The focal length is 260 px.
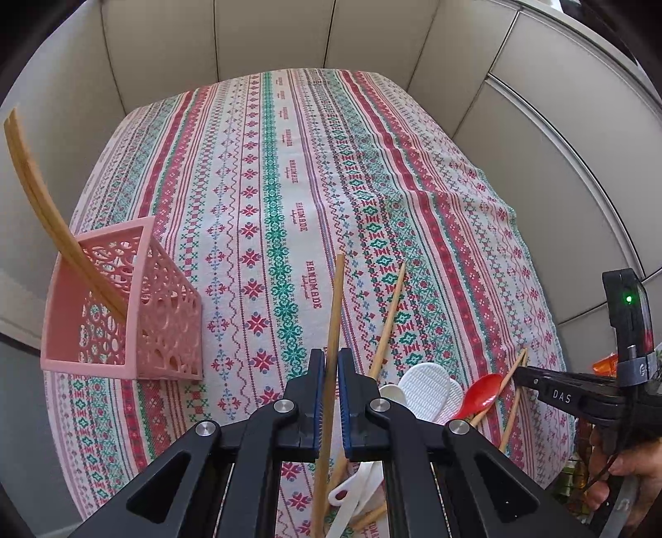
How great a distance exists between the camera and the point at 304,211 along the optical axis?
0.234 m

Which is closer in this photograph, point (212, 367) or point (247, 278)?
point (212, 367)

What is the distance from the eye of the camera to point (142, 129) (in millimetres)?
269

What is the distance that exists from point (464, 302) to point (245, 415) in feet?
0.707

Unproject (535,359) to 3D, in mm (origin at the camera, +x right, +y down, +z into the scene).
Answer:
(230, 77, 213)

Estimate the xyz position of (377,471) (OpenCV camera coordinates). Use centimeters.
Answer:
(3.4, 13.4, 15.2)

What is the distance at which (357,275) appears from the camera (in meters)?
0.218

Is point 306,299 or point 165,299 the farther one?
point 306,299

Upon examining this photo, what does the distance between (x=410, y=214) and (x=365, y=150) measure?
0.117 metres

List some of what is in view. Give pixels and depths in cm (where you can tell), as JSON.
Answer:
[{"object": "red spoon", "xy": [480, 395], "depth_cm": 18.8}, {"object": "pink lattice basket", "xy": [124, 306]}, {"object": "tablecloth", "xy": [285, 178], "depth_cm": 25.5}, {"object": "loose chopstick", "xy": [389, 314], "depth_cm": 20.7}]

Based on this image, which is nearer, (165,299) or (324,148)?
(165,299)

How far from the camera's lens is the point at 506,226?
0.277 meters

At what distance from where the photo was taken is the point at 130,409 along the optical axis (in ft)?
0.468

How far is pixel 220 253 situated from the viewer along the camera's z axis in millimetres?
206

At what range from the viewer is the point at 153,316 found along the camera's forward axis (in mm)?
104

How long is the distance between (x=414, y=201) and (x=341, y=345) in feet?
0.571

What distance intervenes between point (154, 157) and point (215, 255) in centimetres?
21.0

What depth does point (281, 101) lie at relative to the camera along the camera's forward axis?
0.323 m
